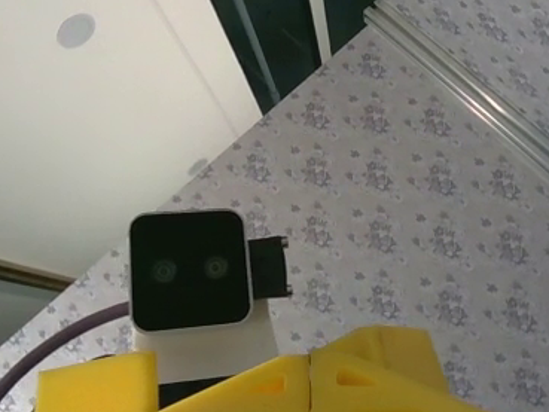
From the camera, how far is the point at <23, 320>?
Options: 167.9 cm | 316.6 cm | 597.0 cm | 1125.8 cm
316.6 cm
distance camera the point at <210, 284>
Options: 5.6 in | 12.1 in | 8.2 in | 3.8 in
8.2 in
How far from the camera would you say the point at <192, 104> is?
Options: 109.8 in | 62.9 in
109.8 in
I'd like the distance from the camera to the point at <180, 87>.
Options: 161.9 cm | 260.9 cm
260.9 cm
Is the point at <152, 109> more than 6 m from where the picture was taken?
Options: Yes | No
No
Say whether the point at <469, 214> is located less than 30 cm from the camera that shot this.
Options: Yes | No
No
